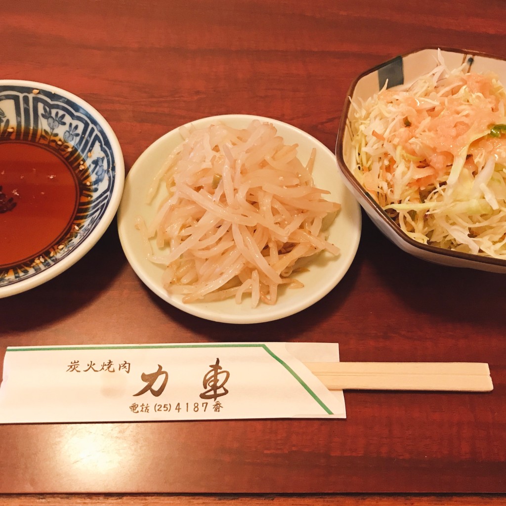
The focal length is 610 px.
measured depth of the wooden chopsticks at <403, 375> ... 251 mm
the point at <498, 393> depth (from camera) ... 255 mm
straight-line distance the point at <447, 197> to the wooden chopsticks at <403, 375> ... 76 mm
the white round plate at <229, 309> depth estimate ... 256 mm
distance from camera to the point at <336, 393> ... 249 mm
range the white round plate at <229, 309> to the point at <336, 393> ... 56 mm
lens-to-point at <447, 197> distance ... 254 mm
